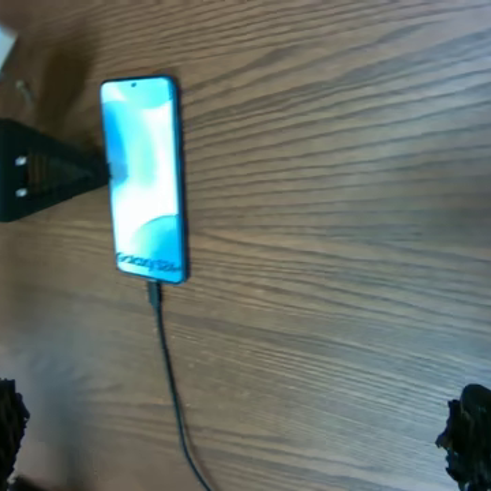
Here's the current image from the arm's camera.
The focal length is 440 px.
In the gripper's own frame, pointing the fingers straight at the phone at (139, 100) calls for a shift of 8 cm to the left and 3 cm up.
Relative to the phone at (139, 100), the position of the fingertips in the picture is lower.
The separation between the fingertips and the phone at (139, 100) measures 28 cm.
